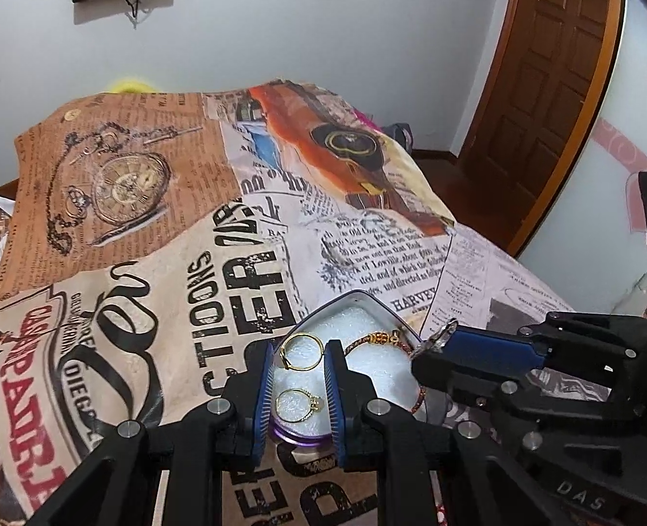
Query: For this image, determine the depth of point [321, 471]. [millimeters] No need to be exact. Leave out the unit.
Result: 130
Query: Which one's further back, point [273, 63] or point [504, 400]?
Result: point [273, 63]
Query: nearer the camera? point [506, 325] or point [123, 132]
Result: point [506, 325]
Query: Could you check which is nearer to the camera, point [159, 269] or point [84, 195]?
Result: point [159, 269]
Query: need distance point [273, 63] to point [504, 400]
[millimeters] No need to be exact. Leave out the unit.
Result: 1427
